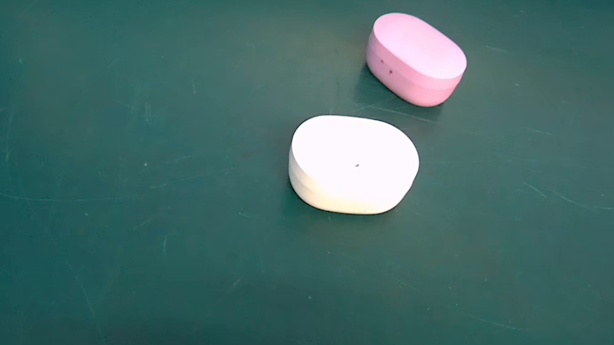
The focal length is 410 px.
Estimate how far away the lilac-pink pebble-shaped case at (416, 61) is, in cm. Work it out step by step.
Real size ≈ 5.6 cm
Edges: (372, 32), (455, 87)
Size in the image = sqrt((455 - 372)^2 + (87 - 32)^2) = 100 px
Distance = focal length * real size / size in the image = 410 * 5.6 / 100 = 23.0 cm
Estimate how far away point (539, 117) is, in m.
0.261
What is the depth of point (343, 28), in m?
0.283
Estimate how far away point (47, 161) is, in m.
0.200
